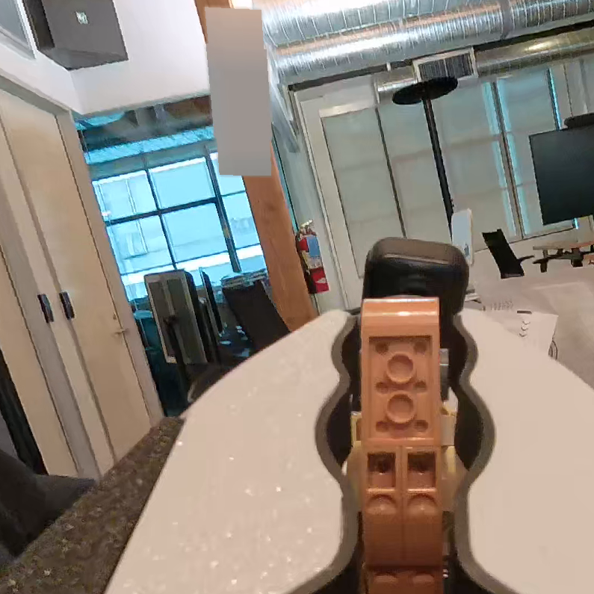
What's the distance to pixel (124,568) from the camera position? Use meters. 0.072 metres
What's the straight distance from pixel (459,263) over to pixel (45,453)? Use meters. 3.245 metres
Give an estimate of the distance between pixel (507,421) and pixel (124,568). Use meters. 0.057 metres
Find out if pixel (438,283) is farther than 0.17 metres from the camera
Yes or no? yes
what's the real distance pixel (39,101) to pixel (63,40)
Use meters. 0.409 metres
